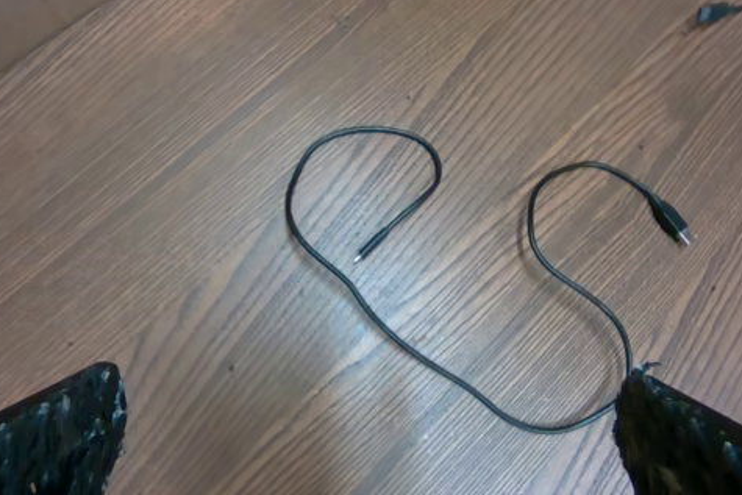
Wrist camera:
**In the left-right direction, how far is the small plug at pixel (x=674, y=224) from the fingers in cm?**
25.6 cm right

**How far from the camera would you say the small plug at pixel (x=674, y=224) is in cm?**
43.8 cm

